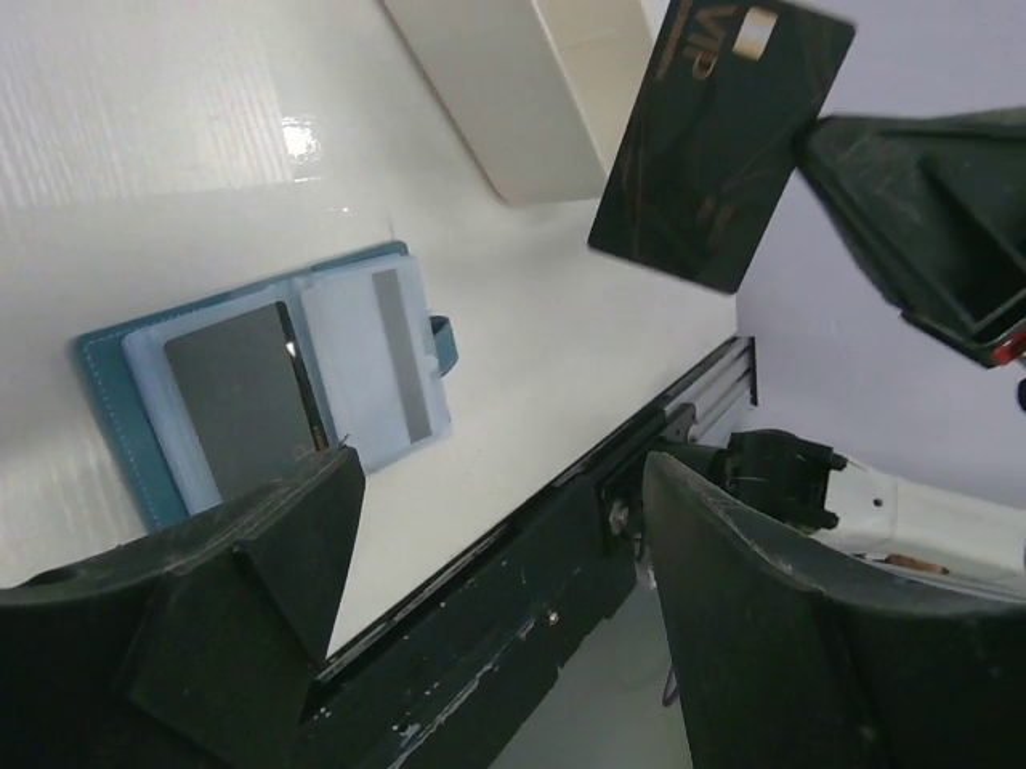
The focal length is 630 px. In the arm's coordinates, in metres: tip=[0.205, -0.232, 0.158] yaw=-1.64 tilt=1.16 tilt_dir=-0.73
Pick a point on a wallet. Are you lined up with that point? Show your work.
Wallet: at (218, 391)
Where the gripper would land if it went straight down: (203, 413)
Error right in the image ≈ 0.006 m
Error up in the image ≈ 0.007 m
Image right, in the arm's axes = (cos(yaw), sin(yaw)) = (cos(-1.64), sin(-1.64)) = (-0.069, -0.998)
Image up, in the arm's axes = (-sin(yaw), cos(yaw)) = (0.998, -0.069)
Move = error right × image right + error up × image up = 0.006 × (-0.069, -0.998) + 0.007 × (0.998, -0.069) = (0.007, -0.006) m
Goal = tip + move = (0.205, -0.232) + (0.007, -0.006) = (0.212, -0.238) m
Distance to move = √(0.007² + (-0.006)²) = 0.009 m
Lined up (within 0.02 m)? 0.009 < 0.02, so yes
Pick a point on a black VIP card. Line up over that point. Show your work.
Black VIP card: at (739, 79)
Where the gripper would land if it went straight down: (203, 413)
Error right in the image ≈ 0.078 m
Error up in the image ≈ 0.107 m
Image right, in the arm's axes = (cos(yaw), sin(yaw)) = (cos(-1.64), sin(-1.64)) = (-0.069, -0.998)
Image up, in the arm's axes = (-sin(yaw), cos(yaw)) = (0.998, -0.069)
Move = error right × image right + error up × image up = 0.078 × (-0.069, -0.998) + 0.107 × (0.998, -0.069) = (0.101, -0.085) m
Goal = tip + move = (0.205, -0.232) + (0.101, -0.085) = (0.306, -0.317) m
Distance to move = √(0.101² + (-0.085)²) = 0.132 m
Lined up already (within 0.02 m)? 0.132 ≥ 0.02, so no
